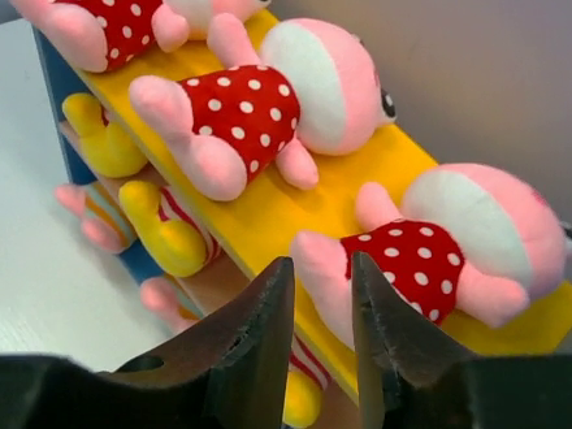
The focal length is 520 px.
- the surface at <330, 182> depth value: 406 millimeters
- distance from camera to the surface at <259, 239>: 366 millimeters
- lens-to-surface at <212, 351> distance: 82 millimeters
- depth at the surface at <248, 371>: 92 millimeters
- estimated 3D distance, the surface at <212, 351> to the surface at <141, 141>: 342 millimeters
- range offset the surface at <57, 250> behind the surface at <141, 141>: 236 millimeters
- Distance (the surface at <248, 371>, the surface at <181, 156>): 277 millimeters
